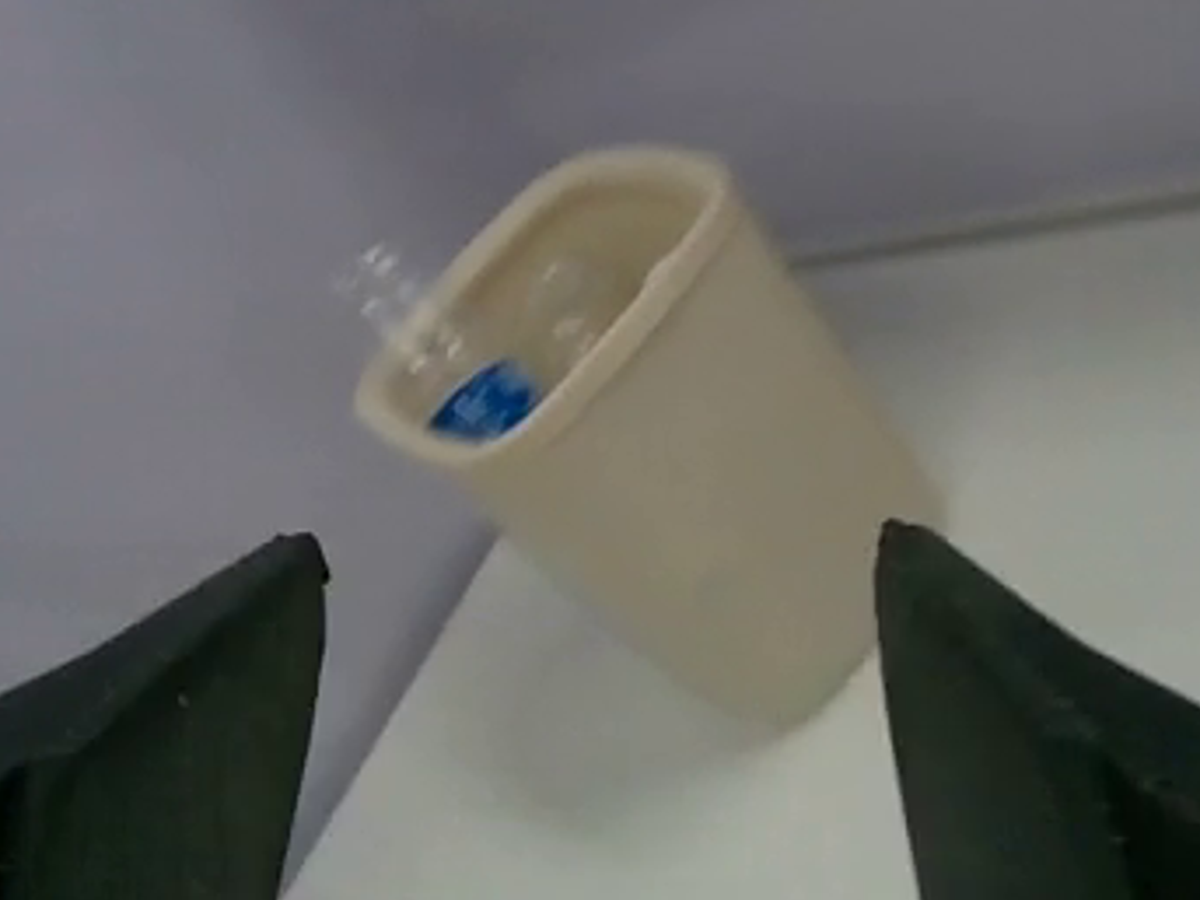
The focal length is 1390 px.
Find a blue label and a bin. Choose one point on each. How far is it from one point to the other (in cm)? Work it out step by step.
Blue label: pixel (495, 393), depth ≈ 70.6 cm
Bin: pixel (704, 481), depth ≈ 64.4 cm
Offset in the image plane ≈ 11.2 cm
Depth offset = 70.6 - 64.4 = 6.2 cm
Straight-line distance = √(offset in the image plane² + depth offset²) = √(11.2² + 6.2²) = 12.8 cm
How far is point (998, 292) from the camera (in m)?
0.906
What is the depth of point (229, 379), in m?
0.967
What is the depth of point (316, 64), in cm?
102.7
